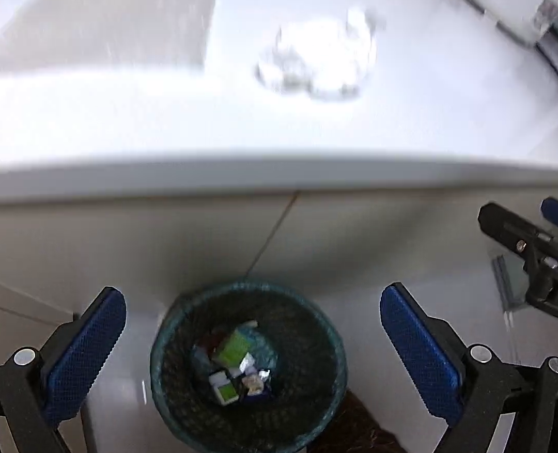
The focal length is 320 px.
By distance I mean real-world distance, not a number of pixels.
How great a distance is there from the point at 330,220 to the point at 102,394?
86.6 centimetres

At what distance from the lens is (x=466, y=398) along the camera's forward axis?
2.22 inches

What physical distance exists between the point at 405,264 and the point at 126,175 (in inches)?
24.12

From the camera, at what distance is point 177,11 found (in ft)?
0.608

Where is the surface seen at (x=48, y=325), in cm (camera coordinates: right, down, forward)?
(-50.6, 23.5, 54.8)

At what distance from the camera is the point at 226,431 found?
17.38 inches

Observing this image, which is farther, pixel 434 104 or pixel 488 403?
pixel 434 104

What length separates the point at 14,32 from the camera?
0.146m

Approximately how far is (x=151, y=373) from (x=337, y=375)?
261 mm

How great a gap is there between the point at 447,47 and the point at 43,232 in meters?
0.454

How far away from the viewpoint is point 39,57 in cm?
14.2

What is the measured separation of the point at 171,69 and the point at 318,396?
0.483m

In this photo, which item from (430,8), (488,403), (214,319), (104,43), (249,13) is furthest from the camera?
(214,319)

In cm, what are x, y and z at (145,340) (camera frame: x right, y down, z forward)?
(-38.1, 34.0, 83.0)

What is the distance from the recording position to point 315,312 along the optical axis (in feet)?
1.500

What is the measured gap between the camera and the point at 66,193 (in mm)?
152

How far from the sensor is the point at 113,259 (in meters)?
0.327

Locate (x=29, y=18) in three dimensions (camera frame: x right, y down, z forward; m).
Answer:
(-0.199, -0.165, 0.154)

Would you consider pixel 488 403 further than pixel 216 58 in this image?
No

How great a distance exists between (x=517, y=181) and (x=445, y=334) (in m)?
0.285

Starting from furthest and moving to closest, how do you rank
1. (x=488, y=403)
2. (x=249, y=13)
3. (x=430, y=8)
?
1. (x=430, y=8)
2. (x=249, y=13)
3. (x=488, y=403)

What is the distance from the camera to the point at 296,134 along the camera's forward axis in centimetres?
16.4

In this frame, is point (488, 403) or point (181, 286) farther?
point (181, 286)
